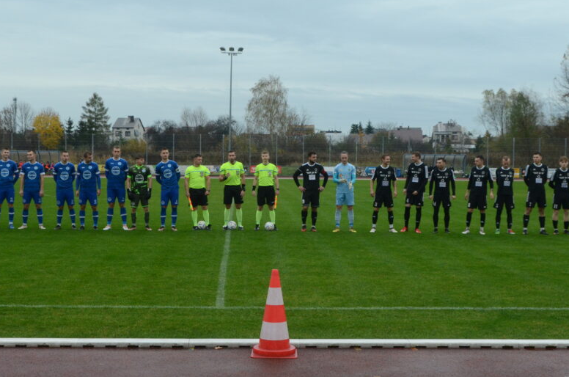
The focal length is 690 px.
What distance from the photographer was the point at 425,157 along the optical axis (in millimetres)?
59502

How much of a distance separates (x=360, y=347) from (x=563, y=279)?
5.30 meters

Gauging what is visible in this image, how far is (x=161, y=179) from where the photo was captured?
16.7 meters

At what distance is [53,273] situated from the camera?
35.1 ft

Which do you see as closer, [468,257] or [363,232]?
[468,257]

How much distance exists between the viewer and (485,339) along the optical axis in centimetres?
707

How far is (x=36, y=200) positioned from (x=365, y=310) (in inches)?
437

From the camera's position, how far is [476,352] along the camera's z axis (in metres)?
6.80

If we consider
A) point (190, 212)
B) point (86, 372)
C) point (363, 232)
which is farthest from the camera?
point (190, 212)

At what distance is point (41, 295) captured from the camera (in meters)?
9.08

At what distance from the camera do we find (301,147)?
58.3 metres

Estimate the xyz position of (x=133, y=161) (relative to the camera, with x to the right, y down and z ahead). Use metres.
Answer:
(-12.40, -2.19, 56.14)

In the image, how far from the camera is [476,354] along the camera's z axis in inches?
265

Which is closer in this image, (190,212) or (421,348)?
(421,348)

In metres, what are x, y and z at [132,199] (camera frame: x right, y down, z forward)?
(-3.79, 0.28, 17.09)

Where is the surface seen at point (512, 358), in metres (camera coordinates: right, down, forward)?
(2.17, 1.62, 6.62)

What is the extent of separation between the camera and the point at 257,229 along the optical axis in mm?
17164

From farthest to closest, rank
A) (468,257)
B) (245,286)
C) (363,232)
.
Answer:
(363,232), (468,257), (245,286)

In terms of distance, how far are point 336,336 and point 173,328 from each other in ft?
5.88

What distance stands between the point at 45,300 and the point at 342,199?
9.45 metres

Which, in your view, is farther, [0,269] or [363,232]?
[363,232]

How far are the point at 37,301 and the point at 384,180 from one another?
9.90 m

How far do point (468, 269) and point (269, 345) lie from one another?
598 cm
